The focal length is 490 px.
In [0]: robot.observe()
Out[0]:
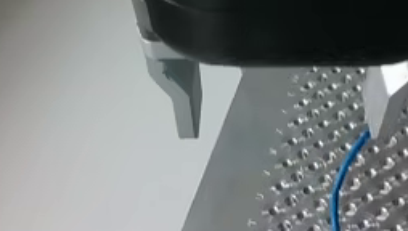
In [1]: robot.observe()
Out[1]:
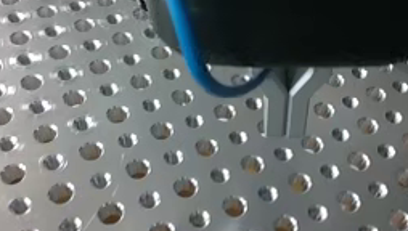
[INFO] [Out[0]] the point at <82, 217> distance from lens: 1.28 metres.
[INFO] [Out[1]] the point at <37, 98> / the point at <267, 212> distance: 0.11 metres.
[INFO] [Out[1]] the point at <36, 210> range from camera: 0.18 metres.
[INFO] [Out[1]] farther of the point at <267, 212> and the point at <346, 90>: The point at <346, 90>.
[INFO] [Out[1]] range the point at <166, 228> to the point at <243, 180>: 0.03 metres.
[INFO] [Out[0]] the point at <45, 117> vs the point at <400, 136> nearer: The point at <400, 136>.
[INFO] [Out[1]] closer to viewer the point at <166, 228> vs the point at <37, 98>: The point at <166, 228>.
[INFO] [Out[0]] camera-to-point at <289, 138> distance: 0.37 metres.
